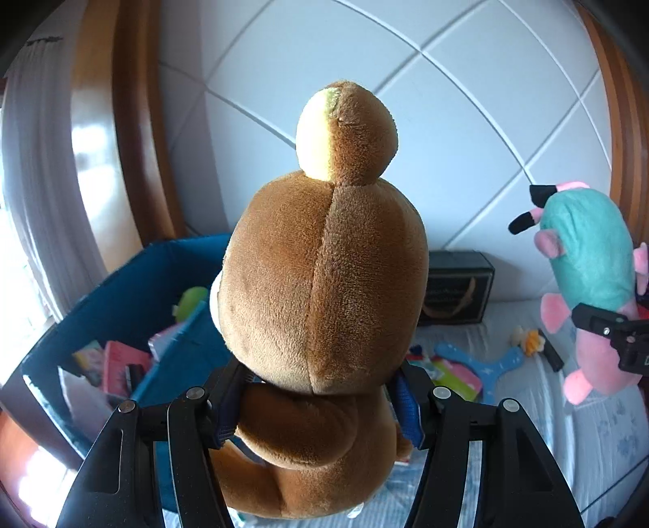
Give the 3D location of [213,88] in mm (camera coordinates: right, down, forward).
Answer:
(-301, -537, 517)

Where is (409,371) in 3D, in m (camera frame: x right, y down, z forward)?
(0.034, 0.036, 0.087)

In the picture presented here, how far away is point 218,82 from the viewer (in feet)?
1.661

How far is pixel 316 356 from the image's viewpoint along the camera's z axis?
0.072 metres

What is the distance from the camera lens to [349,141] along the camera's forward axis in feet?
0.221

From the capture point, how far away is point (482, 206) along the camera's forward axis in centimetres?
57.5

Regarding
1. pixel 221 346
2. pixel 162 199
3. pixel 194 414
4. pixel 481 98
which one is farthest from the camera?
pixel 162 199

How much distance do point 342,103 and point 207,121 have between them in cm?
72.6

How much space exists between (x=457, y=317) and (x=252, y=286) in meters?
0.680

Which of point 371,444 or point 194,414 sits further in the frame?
point 371,444

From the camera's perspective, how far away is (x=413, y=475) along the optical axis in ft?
1.015

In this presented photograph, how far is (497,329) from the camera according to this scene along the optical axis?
56.7 centimetres

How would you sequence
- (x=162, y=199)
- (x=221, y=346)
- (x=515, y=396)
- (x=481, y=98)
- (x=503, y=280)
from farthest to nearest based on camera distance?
1. (x=503, y=280)
2. (x=162, y=199)
3. (x=481, y=98)
4. (x=515, y=396)
5. (x=221, y=346)

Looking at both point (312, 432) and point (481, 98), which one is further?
point (481, 98)

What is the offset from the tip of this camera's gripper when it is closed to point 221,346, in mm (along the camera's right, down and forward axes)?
(-127, 56, 169)

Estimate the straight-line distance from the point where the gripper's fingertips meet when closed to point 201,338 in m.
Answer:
0.202

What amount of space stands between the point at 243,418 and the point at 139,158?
791 millimetres

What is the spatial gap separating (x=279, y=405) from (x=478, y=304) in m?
0.673

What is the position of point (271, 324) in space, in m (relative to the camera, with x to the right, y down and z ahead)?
(-0.015, 0.014, 0.074)

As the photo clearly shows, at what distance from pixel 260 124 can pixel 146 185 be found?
38.4cm

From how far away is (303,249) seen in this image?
0.071 m

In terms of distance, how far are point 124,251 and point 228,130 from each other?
52.8 centimetres

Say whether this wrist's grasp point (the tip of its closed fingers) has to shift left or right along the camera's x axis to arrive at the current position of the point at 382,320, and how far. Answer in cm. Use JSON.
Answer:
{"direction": "right", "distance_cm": 1.9}

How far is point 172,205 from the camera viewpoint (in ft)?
2.062

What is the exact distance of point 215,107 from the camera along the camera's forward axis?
0.548m

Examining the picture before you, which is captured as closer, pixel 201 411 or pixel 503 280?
pixel 201 411

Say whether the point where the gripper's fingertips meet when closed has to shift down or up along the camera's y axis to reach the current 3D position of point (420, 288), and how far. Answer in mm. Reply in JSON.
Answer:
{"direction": "up", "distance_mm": 31}
